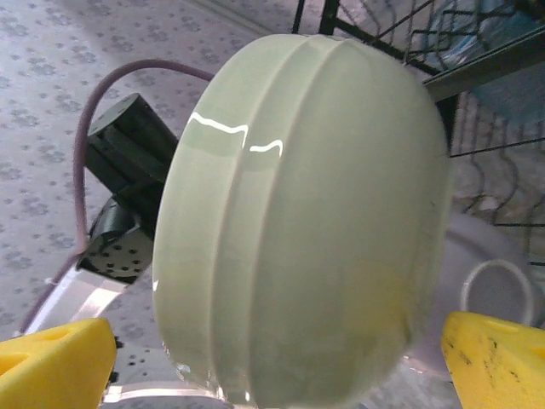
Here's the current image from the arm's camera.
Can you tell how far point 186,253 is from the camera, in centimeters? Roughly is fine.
Roughly 8 centimeters.
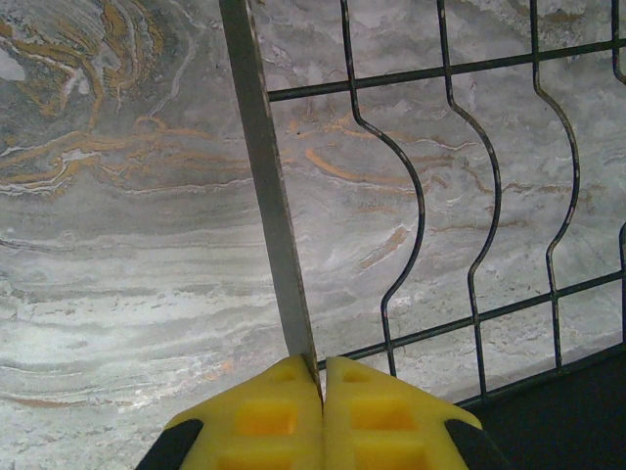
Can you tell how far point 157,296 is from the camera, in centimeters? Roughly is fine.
Roughly 14 centimeters.
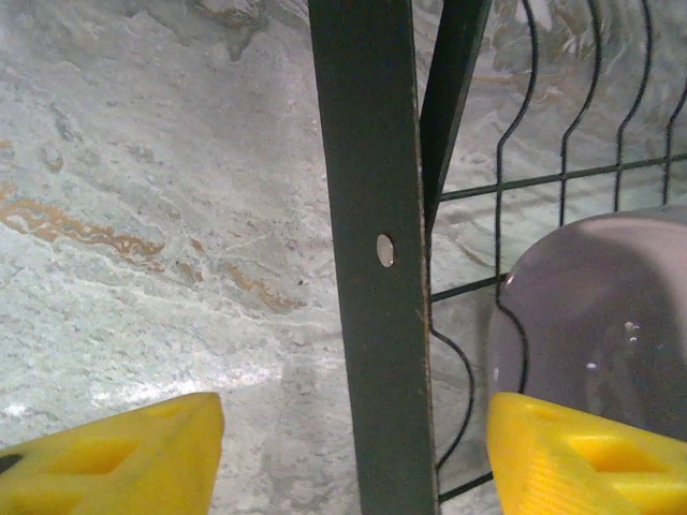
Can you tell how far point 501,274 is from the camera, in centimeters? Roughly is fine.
Roughly 20 centimeters.
